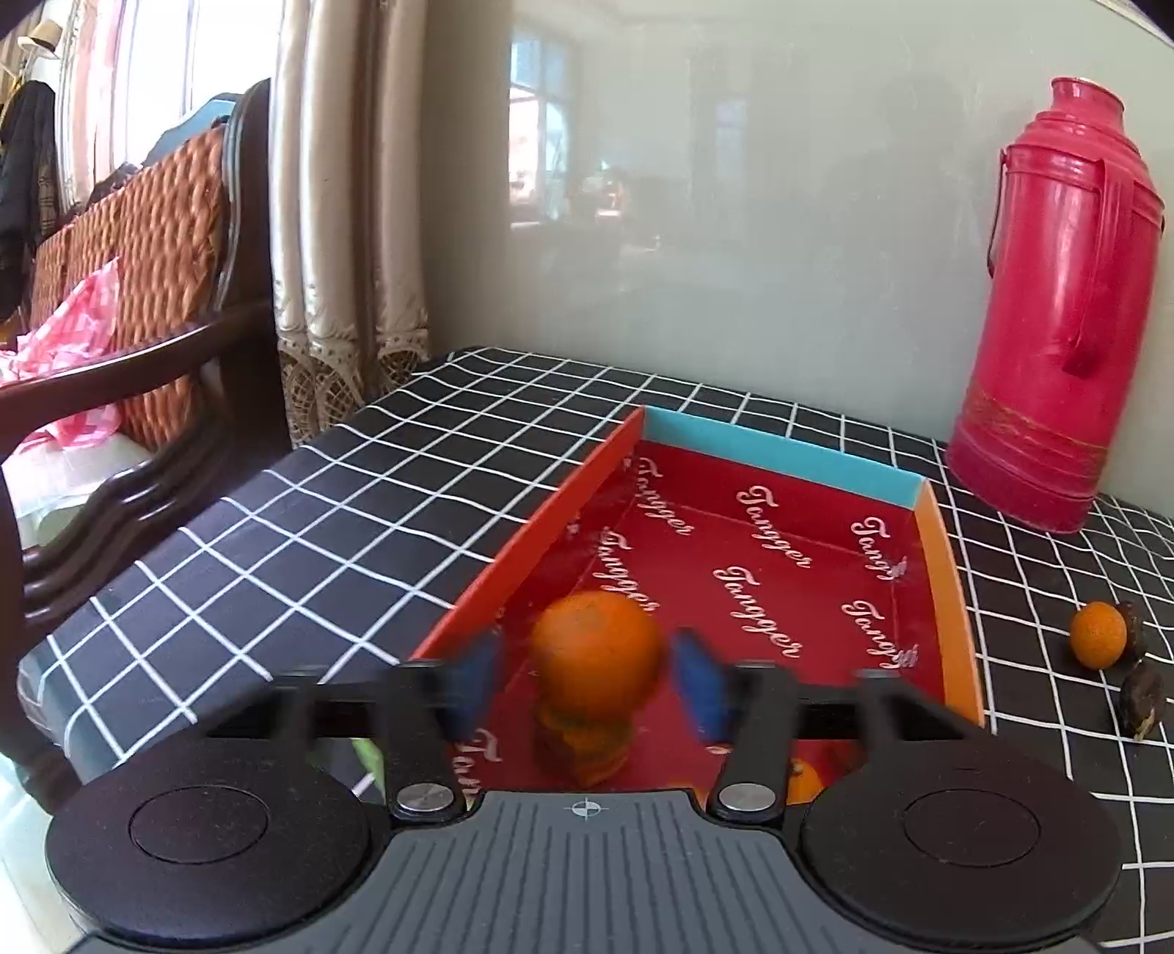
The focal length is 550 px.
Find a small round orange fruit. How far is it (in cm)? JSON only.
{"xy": [596, 647], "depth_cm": 12.9}
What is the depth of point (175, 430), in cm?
58.6
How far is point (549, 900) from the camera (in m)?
0.045
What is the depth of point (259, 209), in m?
0.514
